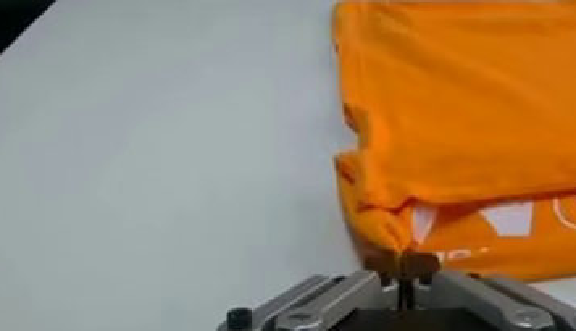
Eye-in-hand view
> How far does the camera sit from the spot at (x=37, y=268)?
~25.7 centimeters
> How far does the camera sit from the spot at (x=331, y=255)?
~24.2 centimeters
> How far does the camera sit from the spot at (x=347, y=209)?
~25.7 centimeters
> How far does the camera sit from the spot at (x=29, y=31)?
~49.6 centimeters
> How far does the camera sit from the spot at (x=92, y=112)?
~36.7 centimeters
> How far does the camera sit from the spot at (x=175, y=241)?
~26.0 centimeters
